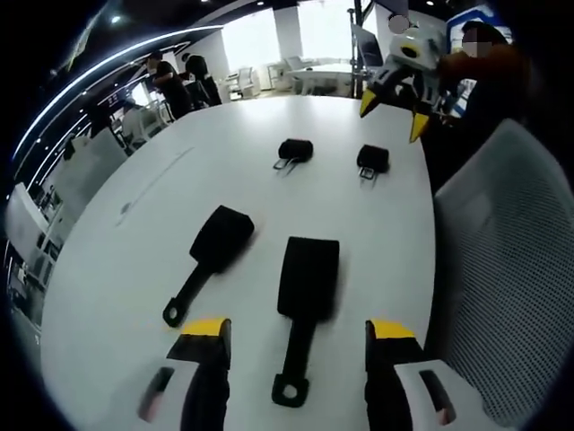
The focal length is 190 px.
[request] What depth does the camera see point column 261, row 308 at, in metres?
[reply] 0.166 metres.
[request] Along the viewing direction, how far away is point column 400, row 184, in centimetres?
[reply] 24.7 centimetres.
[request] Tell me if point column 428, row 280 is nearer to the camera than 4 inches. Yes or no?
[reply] No.
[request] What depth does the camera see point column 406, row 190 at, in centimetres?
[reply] 23.8 centimetres.
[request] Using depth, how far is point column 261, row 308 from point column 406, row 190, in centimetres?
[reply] 24.3 centimetres.
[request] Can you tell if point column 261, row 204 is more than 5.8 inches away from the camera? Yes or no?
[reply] Yes.
